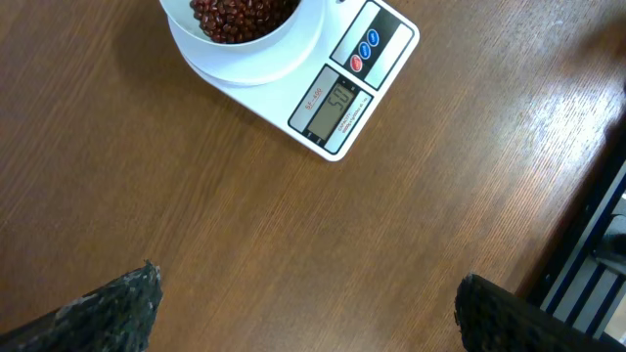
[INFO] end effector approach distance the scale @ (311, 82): 23.3 cm
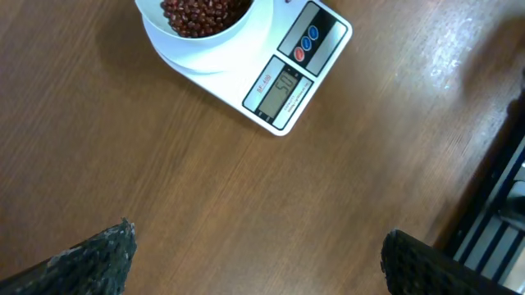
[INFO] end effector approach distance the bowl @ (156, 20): 20.3 cm
